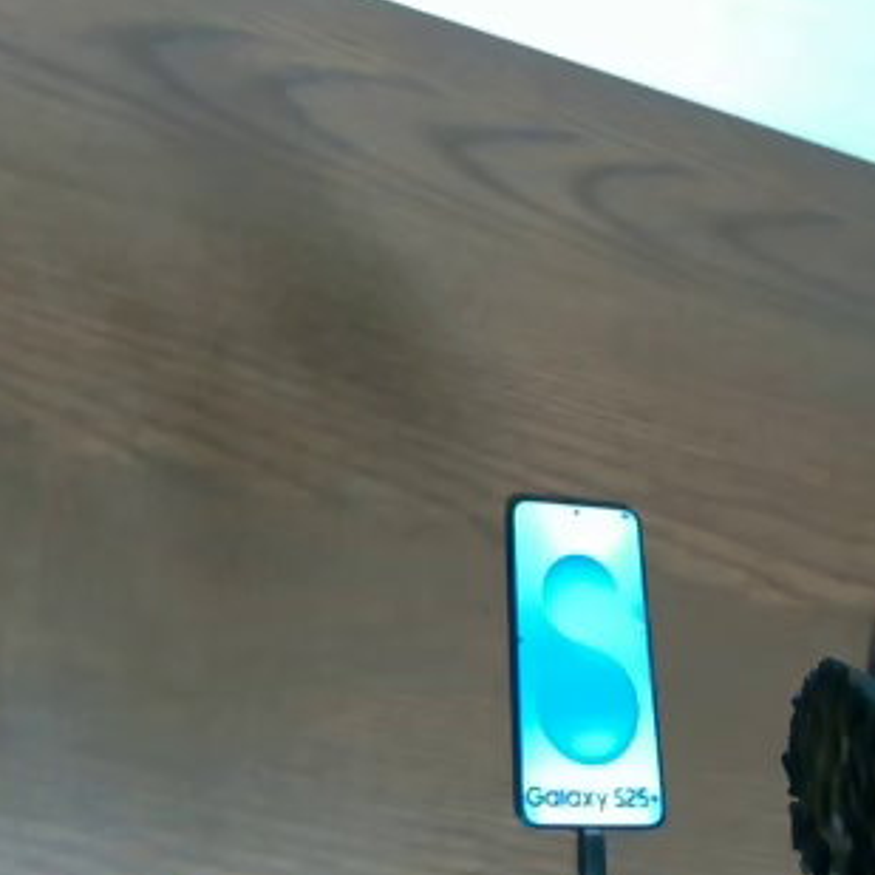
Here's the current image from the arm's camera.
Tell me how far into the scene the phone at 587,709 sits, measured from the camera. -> around 45.2 cm
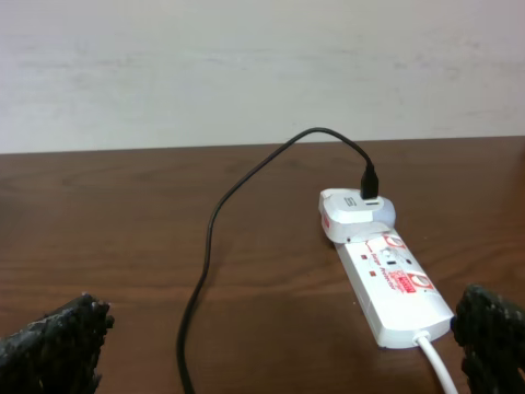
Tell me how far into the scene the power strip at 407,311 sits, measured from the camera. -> around 27.8 cm
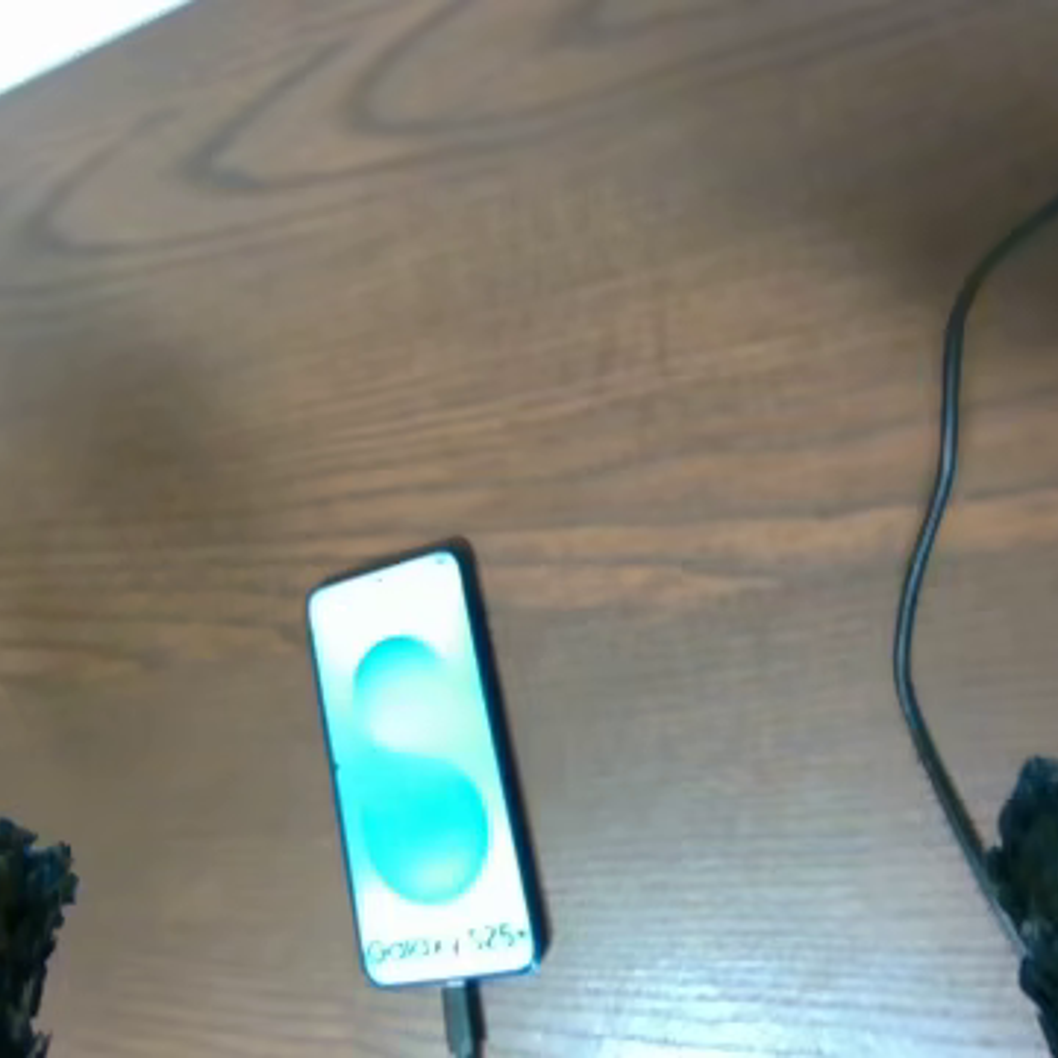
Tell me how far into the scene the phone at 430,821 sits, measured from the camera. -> around 36.2 cm
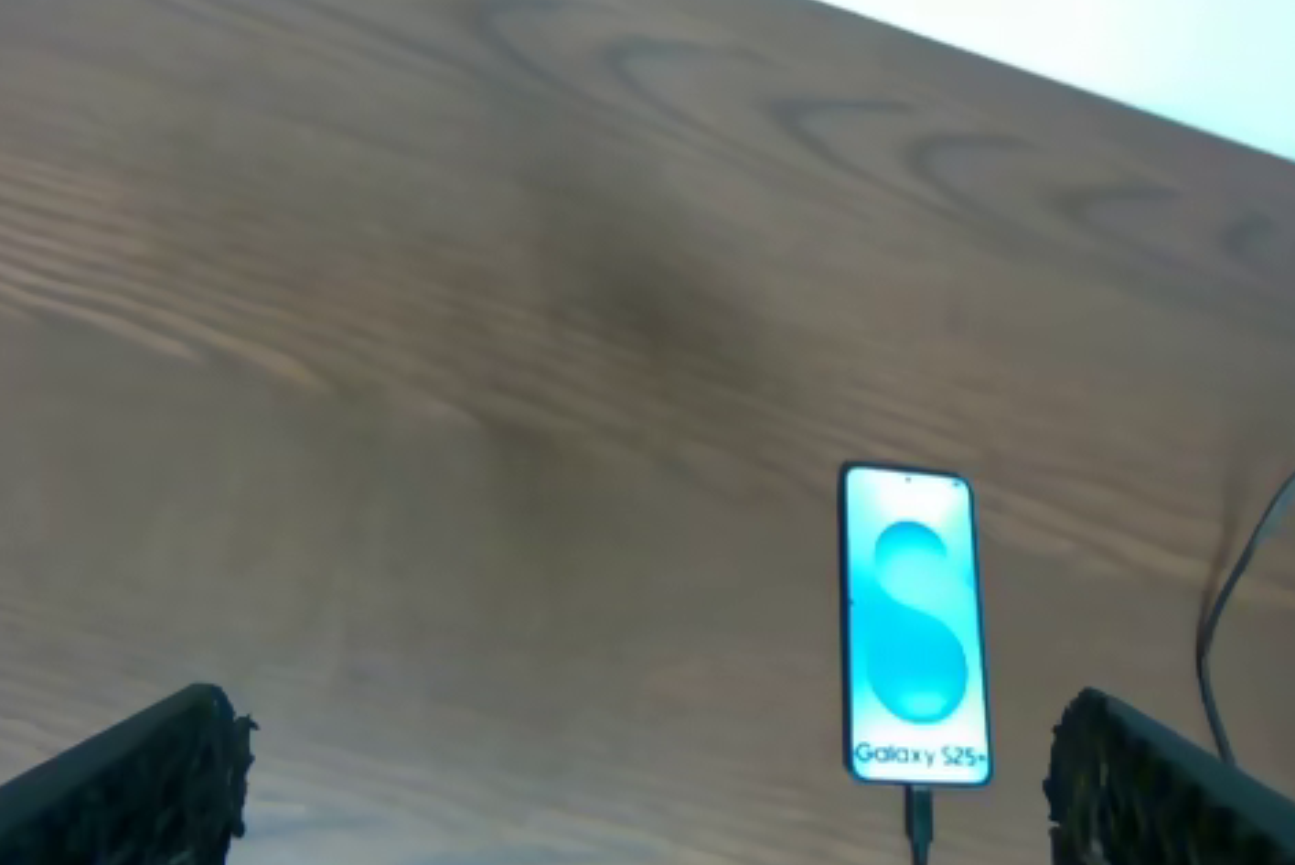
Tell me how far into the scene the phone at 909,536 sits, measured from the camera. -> around 47.1 cm
